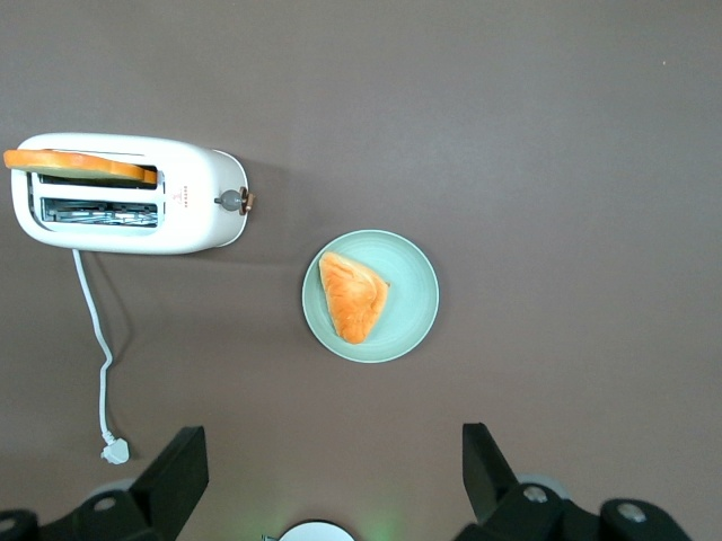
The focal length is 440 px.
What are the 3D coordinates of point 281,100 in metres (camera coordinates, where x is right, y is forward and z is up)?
(-0.119, 0.613, 0.242)

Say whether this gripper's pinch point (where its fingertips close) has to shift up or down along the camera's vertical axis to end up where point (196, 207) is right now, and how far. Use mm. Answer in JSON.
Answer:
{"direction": "up", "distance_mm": 123}

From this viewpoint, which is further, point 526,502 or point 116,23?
point 116,23

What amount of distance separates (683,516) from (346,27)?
3.066 ft

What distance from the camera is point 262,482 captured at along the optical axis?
2.281ft

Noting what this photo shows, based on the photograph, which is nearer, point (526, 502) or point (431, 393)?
point (526, 502)

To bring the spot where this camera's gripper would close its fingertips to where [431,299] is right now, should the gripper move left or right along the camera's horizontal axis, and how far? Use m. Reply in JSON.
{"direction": "right", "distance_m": 0.106}

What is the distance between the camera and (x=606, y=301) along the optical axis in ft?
2.164

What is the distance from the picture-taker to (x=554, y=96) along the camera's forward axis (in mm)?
616

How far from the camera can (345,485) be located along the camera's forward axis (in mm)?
698

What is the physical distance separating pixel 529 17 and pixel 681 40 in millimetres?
218

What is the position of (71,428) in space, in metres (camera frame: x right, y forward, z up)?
(-0.463, 0.677, -0.248)

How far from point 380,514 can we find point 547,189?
22.66 inches

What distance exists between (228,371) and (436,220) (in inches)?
15.37

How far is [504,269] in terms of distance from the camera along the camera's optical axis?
650 millimetres

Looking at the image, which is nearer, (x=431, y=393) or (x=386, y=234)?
(x=386, y=234)

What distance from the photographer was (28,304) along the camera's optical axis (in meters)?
0.648

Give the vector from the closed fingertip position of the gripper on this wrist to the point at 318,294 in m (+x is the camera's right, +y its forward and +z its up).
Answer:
(-0.060, 0.485, 0.019)

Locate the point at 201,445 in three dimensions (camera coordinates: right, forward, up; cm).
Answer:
(-5.3, 13.9, -5.6)

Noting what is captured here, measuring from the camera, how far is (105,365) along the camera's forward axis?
0.657 metres

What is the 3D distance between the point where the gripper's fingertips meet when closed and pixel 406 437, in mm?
577

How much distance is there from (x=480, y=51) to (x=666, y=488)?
752mm

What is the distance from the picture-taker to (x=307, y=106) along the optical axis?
0.614 meters

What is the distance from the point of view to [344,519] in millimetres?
706

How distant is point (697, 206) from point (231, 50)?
2.345 ft
